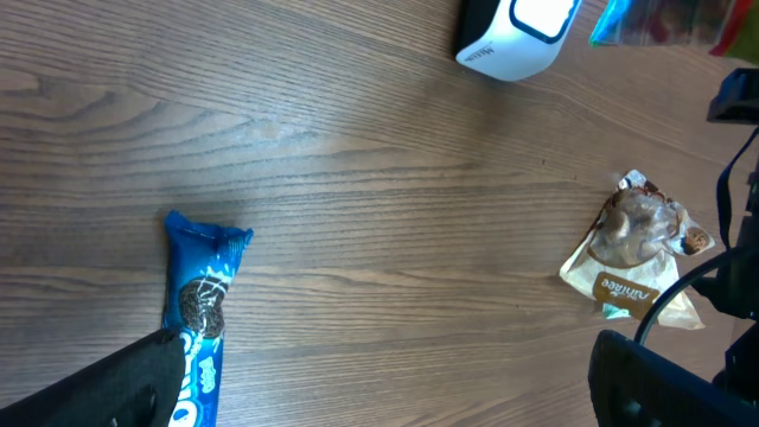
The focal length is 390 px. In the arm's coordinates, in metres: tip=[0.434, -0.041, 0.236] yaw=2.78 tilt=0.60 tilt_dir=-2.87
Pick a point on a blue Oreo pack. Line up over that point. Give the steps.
Blue Oreo pack: pixel (209, 244)
Where the gripper would land: (235, 228)
Offset right in the image ≈ -0.019 m
Offset up in the image ≈ -0.009 m
Image right, in the arm's axes = (cos(yaw), sin(yaw)) = (cos(2.78), sin(2.78)) = (-0.935, 0.354)
Image up, in the arm's axes = (-sin(yaw), cos(yaw)) = (-0.354, -0.935)
Move = offset right × image right + offset up × image up = -0.019 × (-0.935, 0.354) + (-0.009) × (-0.354, -0.935) = (0.021, 0.002) m
Goal = tip + move = (0.434, -0.041) + (0.021, 0.002) = (0.455, -0.039) m
Length of the move = √(0.021² + 0.002²) = 0.021 m
Lined up to begin with (within 0.02 m)? 0.021 ≥ 0.02, so no
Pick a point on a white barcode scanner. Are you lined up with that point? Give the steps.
White barcode scanner: pixel (512, 30)
Where the gripper would land: (235, 228)
Offset right in the image ≈ 0.230 m
Offset up in the image ≈ 0.168 m
Image right, in the arm's axes = (cos(yaw), sin(yaw)) = (cos(2.78), sin(2.78)) = (-0.935, 0.354)
Image up, in the arm's axes = (-sin(yaw), cos(yaw)) = (-0.354, -0.935)
Move = offset right × image right + offset up × image up = 0.230 × (-0.935, 0.354) + 0.168 × (-0.354, -0.935) = (-0.275, -0.076) m
Goal = tip + move = (0.434, -0.041) + (-0.275, -0.076) = (0.159, -0.117) m
Length of the move = √((-0.275)² + (-0.076)²) = 0.285 m
Lined up (within 0.02 m)? 0.285 ≥ 0.02, so no
